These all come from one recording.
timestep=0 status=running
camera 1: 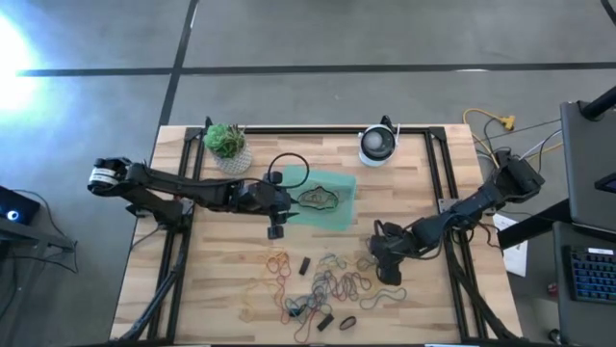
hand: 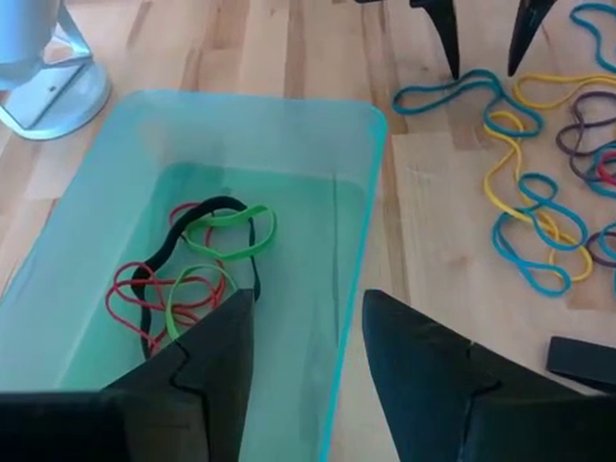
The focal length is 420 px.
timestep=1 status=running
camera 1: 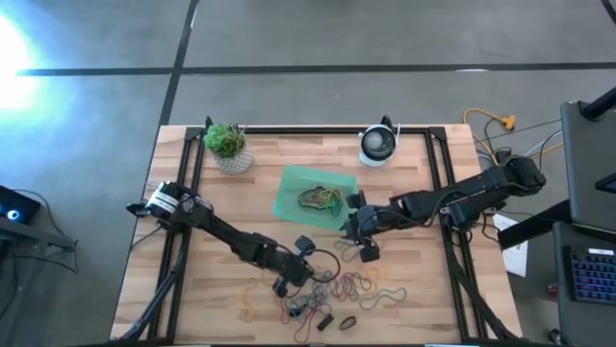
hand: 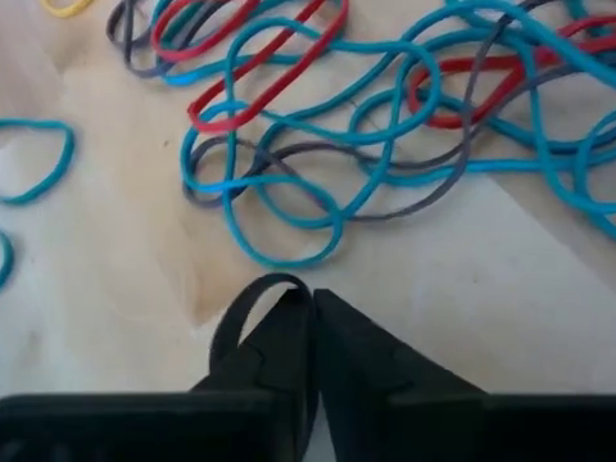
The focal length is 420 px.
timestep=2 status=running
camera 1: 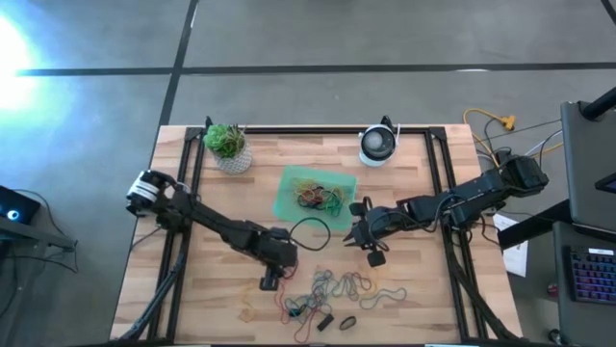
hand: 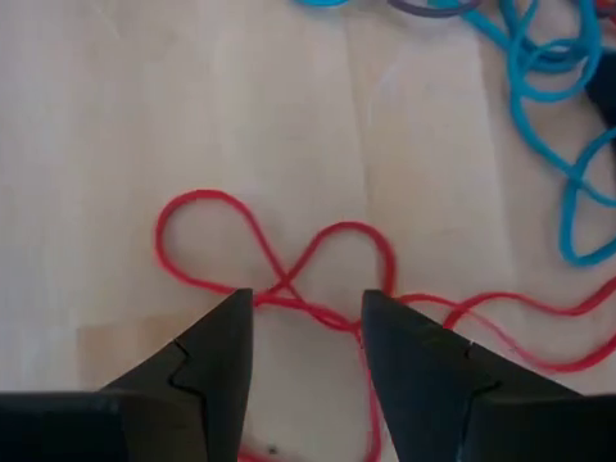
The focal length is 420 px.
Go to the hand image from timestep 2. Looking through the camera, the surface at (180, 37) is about 0.118 meters away.
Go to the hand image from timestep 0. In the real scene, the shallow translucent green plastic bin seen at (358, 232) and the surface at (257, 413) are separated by 0.132 meters, point to point.
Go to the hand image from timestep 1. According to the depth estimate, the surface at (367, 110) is 0.126 meters from the camera.
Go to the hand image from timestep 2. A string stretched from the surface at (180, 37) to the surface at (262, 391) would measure 0.104 meters.
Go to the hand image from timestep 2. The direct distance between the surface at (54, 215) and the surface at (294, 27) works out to 0.089 meters.
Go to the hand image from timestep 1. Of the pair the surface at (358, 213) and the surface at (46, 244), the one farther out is the surface at (46, 244).
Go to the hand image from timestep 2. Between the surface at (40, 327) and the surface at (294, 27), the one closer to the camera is the surface at (40, 327).
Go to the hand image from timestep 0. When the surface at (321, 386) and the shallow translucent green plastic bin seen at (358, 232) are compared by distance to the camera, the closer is the surface at (321, 386).
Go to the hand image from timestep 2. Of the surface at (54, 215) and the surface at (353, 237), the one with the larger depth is the surface at (353, 237).
